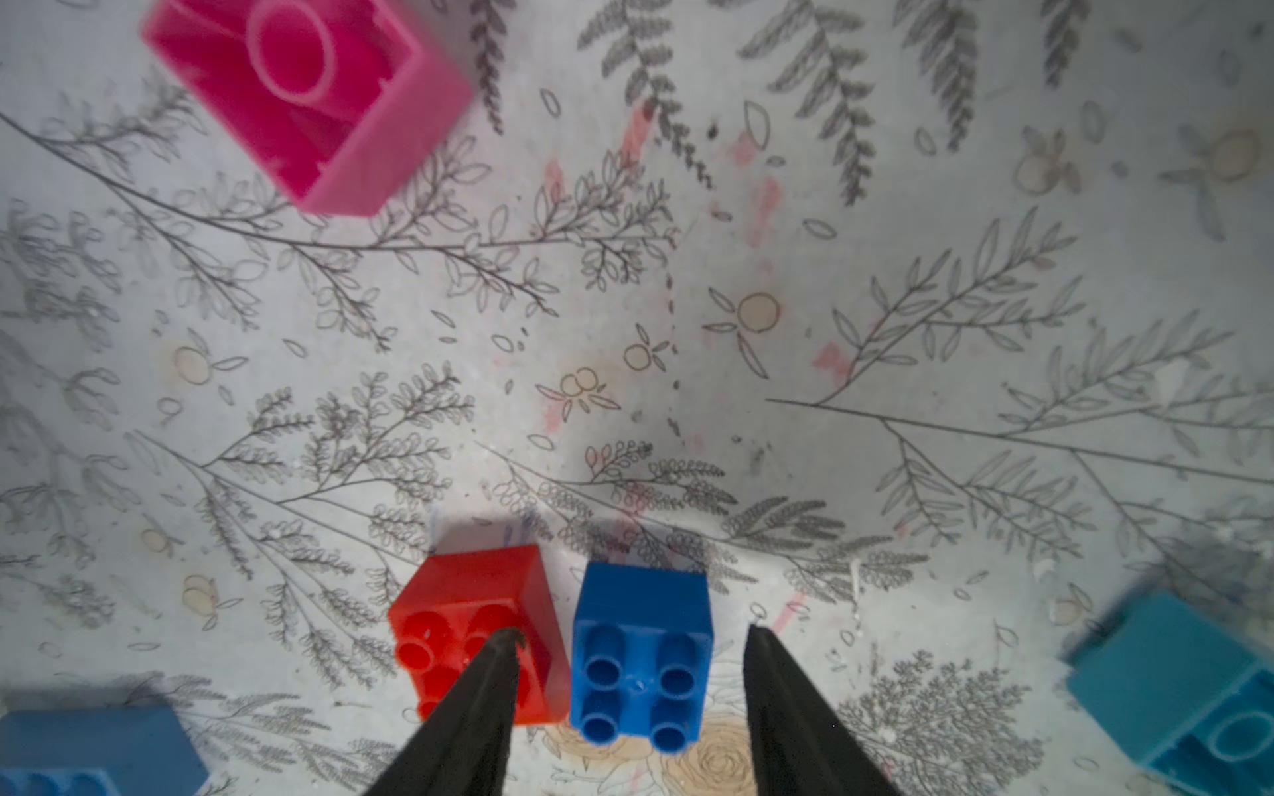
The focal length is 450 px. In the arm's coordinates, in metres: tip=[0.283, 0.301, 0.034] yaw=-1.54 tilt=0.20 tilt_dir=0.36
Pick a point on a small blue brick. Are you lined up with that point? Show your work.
Small blue brick: pixel (641, 661)
Where the gripper would land: (634, 635)
Gap right in the picture ≈ 0.002 m
Gap up in the picture ≈ -0.006 m
Picture right, in the arm's axes = (cos(yaw), sin(yaw)) = (cos(-1.54), sin(-1.54)) = (0.031, -1.000)
Picture up, in the arm's axes = (-sin(yaw), cos(yaw)) = (1.000, 0.031)
Move = gap right × picture right + gap up × picture up = 0.002 × (0.031, -1.000) + (-0.006) × (1.000, 0.031) = (-0.006, -0.002) m
New position = tip + move = (0.283, 0.301) + (-0.006, -0.002) = (0.277, 0.299) m
Length of the move = √((-0.006)² + (-0.002)²) = 0.006 m
Lined up (within 0.02 m)? 0.006 < 0.02, so yes
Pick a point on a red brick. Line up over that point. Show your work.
Red brick: pixel (475, 592)
Where the gripper would land: (634, 635)
Gap right in the picture ≈ -0.037 m
Gap up in the picture ≈ 0.006 m
Picture right, in the arm's axes = (cos(yaw), sin(yaw)) = (cos(-1.54), sin(-1.54)) = (0.031, -1.000)
Picture up, in the arm's axes = (-sin(yaw), cos(yaw)) = (1.000, 0.031)
Move = gap right × picture right + gap up × picture up = -0.037 × (0.031, -1.000) + 0.006 × (1.000, 0.031) = (0.005, 0.037) m
New position = tip + move = (0.283, 0.301) + (0.005, 0.037) = (0.288, 0.338) m
Length of the move = √(0.005² + 0.037²) = 0.037 m
Already lined up (within 0.02 m)? 0.037 ≥ 0.02, so no
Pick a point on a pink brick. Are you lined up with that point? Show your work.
Pink brick: pixel (303, 90)
Where the gripper would land: (634, 635)
Gap right in the picture ≈ -0.054 m
Gap up in the picture ≈ 0.100 m
Picture right, in the arm's axes = (cos(yaw), sin(yaw)) = (cos(-1.54), sin(-1.54)) = (0.031, -1.000)
Picture up, in the arm's axes = (-sin(yaw), cos(yaw)) = (1.000, 0.031)
Move = gap right × picture right + gap up × picture up = -0.054 × (0.031, -1.000) + 0.100 × (1.000, 0.031) = (0.098, 0.057) m
New position = tip + move = (0.283, 0.301) + (0.098, 0.057) = (0.381, 0.358) m
Length of the move = √(0.098² + 0.057²) = 0.113 m
Lined up (within 0.02 m)? 0.113 ≥ 0.02, so no
